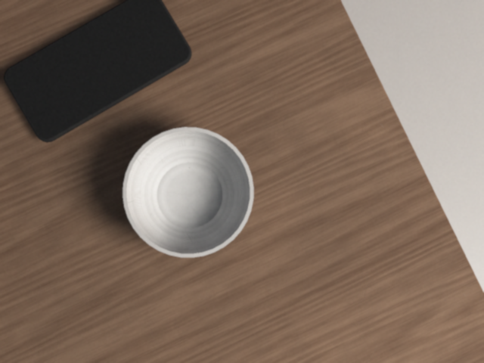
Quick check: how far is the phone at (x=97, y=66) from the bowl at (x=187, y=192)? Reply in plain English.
Just about 5.1 inches.

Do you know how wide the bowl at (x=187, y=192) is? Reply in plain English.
Maybe 4.1 inches.

